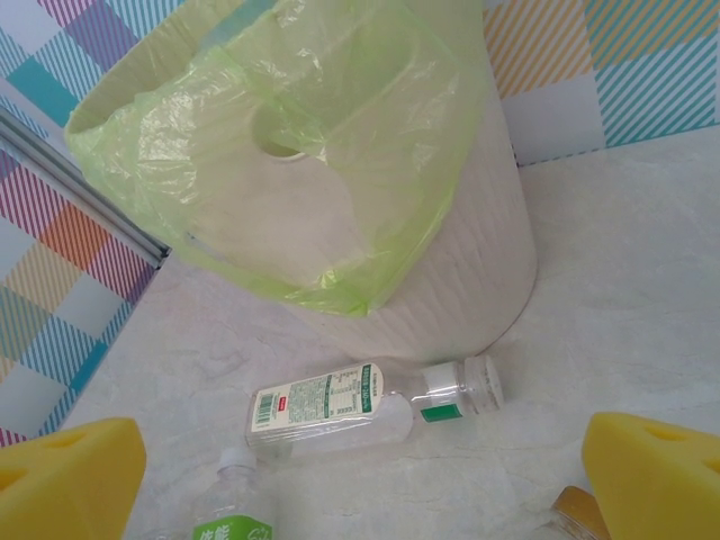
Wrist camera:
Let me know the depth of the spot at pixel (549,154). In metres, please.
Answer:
0.475 m
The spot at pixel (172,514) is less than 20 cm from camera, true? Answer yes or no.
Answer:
no
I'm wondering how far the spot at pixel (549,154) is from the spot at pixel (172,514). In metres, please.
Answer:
0.537 m
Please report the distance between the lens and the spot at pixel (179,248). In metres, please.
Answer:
0.247 m
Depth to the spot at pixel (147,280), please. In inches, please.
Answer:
34.3 in
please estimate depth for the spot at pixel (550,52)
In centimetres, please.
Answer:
39.5 cm
